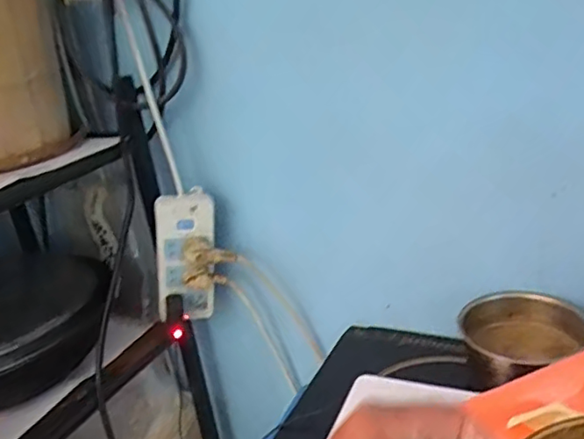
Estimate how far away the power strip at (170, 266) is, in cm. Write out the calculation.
Opposite edges: (192, 187), (198, 319)
True size ~ 17.9 cm
Apparent size = sqrt((198 - 192)**2 + (319 - 187)**2) = 132 px
Focal length ~ 580 px
Distance = focal length * true size / apparent size = 580 * 17.9 / 132 = 78.7 cm
